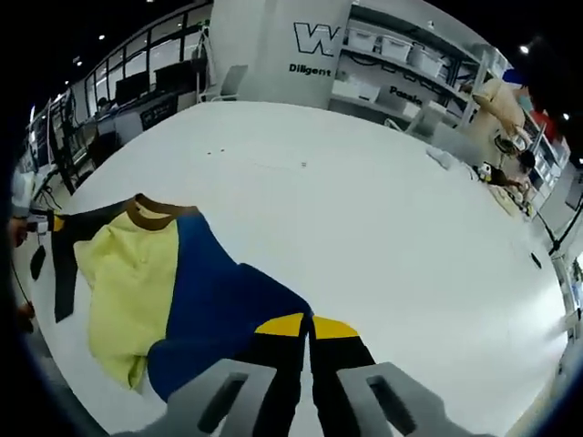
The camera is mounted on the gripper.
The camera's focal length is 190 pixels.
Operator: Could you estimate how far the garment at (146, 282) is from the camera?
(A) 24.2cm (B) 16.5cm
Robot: (B)
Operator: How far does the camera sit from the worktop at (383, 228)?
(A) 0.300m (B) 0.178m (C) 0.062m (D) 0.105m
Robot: (A)
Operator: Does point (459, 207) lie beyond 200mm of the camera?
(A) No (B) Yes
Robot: (B)
